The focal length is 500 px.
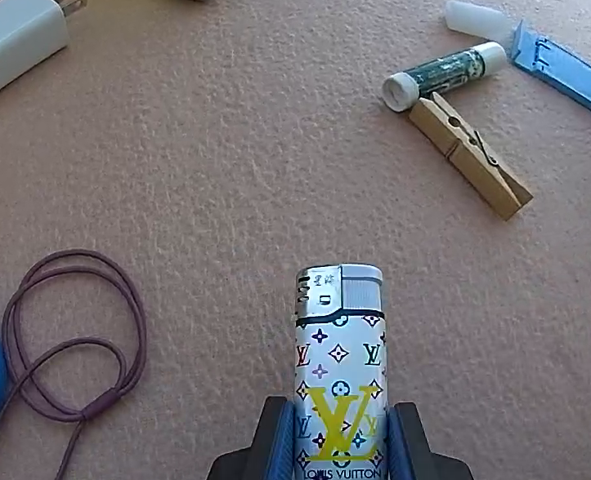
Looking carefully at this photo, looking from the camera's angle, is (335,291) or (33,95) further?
(33,95)

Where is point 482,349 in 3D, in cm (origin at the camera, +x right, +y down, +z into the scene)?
(6.5, 3.8, 16.3)

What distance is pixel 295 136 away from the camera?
0.190 metres

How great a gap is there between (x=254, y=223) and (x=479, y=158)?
90 mm

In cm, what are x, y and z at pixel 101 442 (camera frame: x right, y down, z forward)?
(-5.8, 5.8, 13.2)

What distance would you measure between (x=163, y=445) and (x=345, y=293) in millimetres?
70

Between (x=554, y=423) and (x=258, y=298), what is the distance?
0.373ft

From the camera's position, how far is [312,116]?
19.5 cm

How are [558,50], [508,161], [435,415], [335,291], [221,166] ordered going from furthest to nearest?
[558,50] > [508,161] > [221,166] > [435,415] > [335,291]

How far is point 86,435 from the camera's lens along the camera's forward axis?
0.434 feet

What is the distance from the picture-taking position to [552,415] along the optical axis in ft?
0.509

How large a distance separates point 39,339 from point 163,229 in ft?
0.179

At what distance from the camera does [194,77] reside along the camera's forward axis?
19.6 centimetres

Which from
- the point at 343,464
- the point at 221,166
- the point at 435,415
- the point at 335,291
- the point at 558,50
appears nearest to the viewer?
the point at 343,464

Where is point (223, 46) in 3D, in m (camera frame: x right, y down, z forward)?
(-0.032, -0.084, 0.206)

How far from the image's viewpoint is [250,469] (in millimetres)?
89

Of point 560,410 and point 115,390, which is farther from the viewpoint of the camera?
point 560,410

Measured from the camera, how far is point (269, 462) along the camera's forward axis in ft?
0.301

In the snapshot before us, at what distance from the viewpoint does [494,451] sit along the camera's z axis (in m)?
0.147

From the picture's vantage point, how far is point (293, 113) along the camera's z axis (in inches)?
7.66

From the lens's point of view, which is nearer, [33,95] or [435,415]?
[435,415]

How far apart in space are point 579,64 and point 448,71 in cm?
10.9

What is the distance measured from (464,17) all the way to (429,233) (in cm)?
13.1
